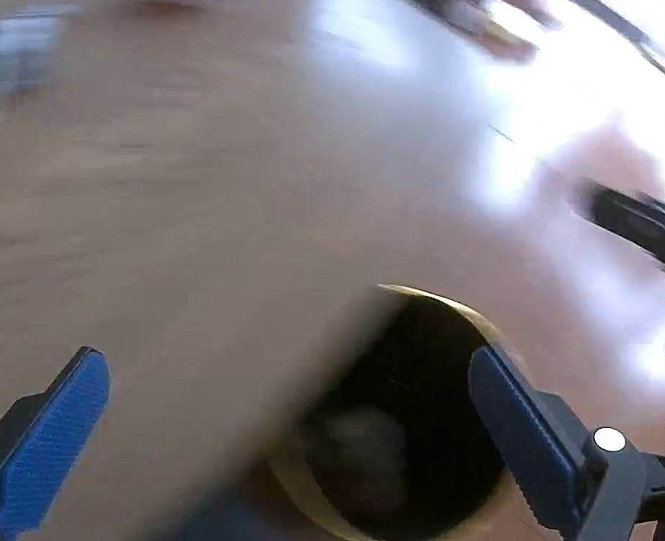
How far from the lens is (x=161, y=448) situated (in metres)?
0.141

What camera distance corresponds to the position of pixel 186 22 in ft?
0.921

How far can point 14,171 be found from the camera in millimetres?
180

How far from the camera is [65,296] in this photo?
0.158 m

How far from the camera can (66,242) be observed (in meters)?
0.170

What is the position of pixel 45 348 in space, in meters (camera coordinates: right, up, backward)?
(-0.109, -0.033, -0.145)

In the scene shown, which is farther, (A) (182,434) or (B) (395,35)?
(B) (395,35)

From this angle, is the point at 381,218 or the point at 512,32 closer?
the point at 381,218

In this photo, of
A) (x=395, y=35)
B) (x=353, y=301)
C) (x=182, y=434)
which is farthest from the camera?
(x=395, y=35)

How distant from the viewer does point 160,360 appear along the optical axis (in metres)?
0.157

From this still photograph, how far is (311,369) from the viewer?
17.2 cm

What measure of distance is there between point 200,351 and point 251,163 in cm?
10.3

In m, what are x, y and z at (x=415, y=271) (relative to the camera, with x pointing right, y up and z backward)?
(0.040, -0.001, -0.210)

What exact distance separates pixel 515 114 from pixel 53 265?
329 millimetres

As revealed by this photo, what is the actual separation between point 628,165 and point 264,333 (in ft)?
5.082

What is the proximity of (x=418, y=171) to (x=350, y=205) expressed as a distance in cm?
5.5

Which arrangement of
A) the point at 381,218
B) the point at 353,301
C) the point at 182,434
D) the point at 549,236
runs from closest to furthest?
1. the point at 182,434
2. the point at 353,301
3. the point at 381,218
4. the point at 549,236

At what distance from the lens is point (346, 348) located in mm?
181

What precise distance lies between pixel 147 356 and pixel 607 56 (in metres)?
2.648

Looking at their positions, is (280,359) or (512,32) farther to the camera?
(512,32)

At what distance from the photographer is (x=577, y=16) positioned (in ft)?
7.189

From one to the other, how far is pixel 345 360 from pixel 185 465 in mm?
75

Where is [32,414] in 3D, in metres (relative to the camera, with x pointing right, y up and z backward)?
(-0.059, -0.031, -0.072)
